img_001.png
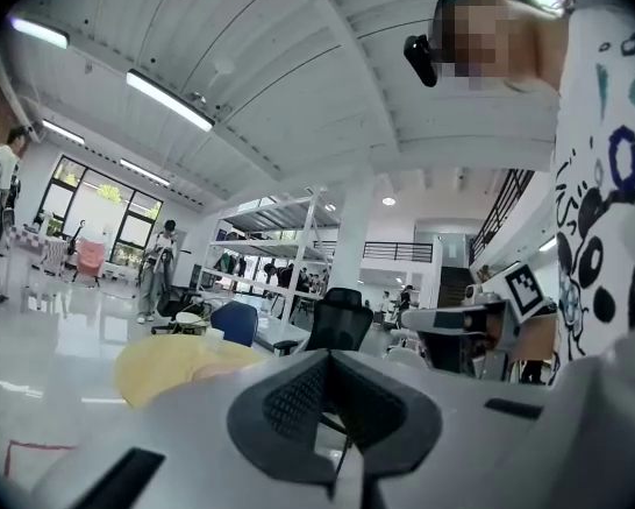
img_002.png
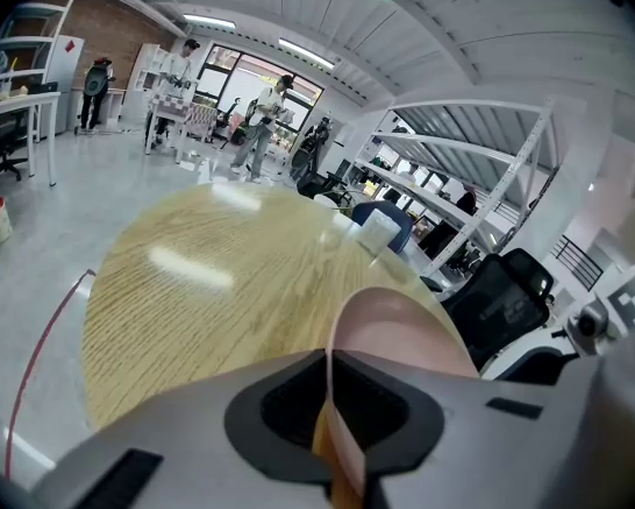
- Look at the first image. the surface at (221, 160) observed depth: 2.89 metres
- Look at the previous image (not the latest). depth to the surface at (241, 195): 3.67 metres
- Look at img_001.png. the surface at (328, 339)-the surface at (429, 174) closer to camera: The surface at (328, 339)
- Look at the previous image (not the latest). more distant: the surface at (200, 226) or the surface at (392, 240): The surface at (392, 240)
